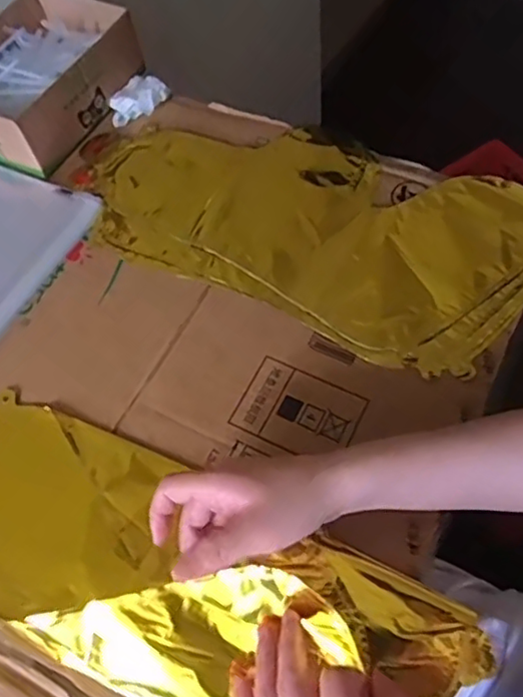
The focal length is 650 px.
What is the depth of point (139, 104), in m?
0.656
